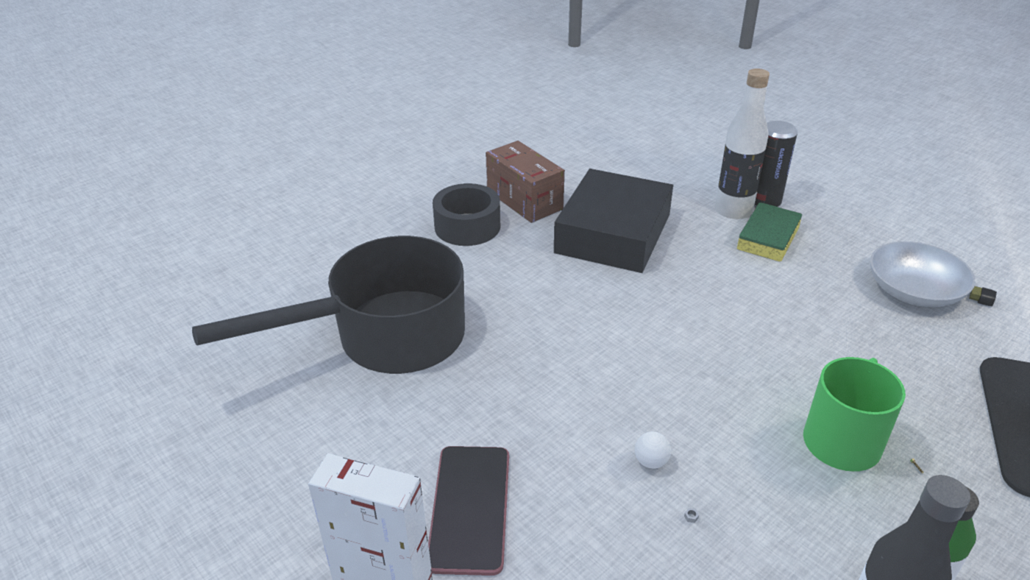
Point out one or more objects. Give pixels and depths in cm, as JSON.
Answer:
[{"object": "pot", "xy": [381, 291], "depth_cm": 115.5}, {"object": "bowl", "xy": [921, 274], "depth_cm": 118.8}]

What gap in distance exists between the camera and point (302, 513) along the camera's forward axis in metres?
0.877

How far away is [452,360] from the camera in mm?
1060

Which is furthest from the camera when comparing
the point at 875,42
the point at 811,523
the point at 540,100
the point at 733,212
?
the point at 875,42

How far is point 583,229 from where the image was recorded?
1193 millimetres

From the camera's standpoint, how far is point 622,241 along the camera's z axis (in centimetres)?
118.0

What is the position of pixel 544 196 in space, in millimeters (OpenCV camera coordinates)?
(45, -146, 1290)

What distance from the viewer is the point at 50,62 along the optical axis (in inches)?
71.19

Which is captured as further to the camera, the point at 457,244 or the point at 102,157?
the point at 102,157

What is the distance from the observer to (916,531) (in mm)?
631

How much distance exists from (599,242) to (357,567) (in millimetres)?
603

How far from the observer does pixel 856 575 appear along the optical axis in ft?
2.673

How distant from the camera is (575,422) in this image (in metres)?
0.976

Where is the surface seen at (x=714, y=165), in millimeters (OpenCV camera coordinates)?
(347, -215, 1440)

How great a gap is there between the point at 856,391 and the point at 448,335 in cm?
48.8

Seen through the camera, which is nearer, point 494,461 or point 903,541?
point 903,541

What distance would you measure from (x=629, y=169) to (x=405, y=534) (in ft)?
2.911

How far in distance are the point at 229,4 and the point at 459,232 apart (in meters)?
1.233
